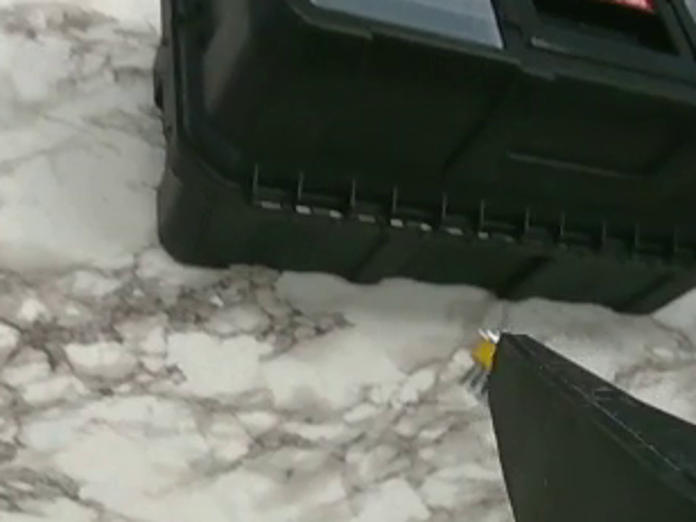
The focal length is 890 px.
Q: distance camera the spot at pixel (148,172)
I need it in cm.
A: 56.4 cm
Q: Find the depth of the spot at pixel (270,405). I need it in cm.
A: 51.5 cm
Q: Camera-to-spot at pixel (197,82) range? I need it in cm.
A: 45.4 cm
Q: camera to the spot at pixel (624,491) distance pls
I need it in cm.
A: 10.2 cm
